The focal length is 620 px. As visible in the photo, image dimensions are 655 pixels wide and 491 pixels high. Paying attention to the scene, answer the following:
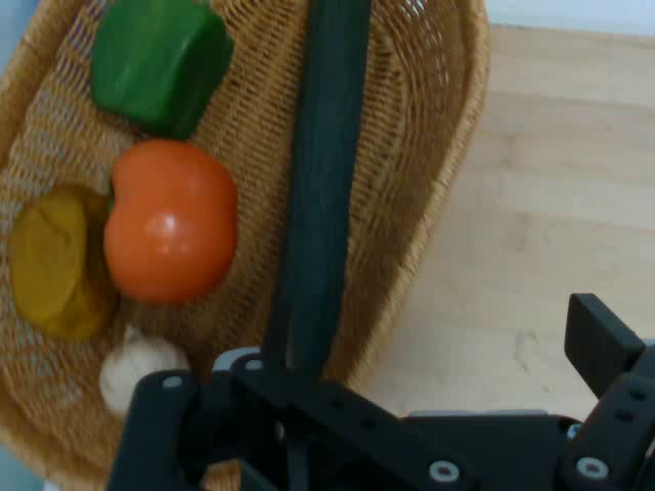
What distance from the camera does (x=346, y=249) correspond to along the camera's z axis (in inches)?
14.38

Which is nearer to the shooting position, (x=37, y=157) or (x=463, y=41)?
(x=463, y=41)

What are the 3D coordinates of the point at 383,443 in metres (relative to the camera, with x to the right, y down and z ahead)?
(0.009, 0.033, 0.102)

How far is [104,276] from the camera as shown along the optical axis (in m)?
0.36

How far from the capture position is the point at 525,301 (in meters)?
0.35

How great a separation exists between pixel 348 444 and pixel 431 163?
24.8cm

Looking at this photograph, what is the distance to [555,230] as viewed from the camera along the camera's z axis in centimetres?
35.6

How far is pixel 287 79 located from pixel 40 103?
0.496 feet

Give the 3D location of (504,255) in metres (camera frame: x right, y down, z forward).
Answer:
(0.101, 0.006, 0.358)

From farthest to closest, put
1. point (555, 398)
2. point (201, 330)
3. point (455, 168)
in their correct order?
point (201, 330) > point (555, 398) > point (455, 168)

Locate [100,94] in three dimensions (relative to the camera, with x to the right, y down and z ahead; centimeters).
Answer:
(-13.0, -8.6, 35.6)

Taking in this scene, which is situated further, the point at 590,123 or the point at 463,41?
the point at 590,123

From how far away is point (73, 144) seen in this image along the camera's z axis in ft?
1.31

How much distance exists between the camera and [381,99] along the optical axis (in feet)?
1.27

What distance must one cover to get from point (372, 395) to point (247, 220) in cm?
13.2

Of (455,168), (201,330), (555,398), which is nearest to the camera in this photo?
(455,168)

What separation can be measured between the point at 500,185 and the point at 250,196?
153 millimetres

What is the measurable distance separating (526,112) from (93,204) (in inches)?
10.35

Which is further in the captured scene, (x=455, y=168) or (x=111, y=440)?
(x=111, y=440)

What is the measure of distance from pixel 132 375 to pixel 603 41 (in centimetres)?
33.5

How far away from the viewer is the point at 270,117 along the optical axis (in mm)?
400

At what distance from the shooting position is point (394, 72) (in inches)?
15.37

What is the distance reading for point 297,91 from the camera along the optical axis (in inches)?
15.64
